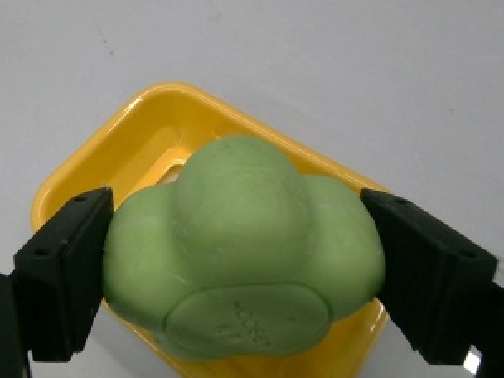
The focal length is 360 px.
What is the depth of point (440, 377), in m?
0.132
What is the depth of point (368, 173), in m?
0.174
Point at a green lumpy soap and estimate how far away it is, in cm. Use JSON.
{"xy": [242, 256], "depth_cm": 6.4}
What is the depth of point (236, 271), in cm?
6.5
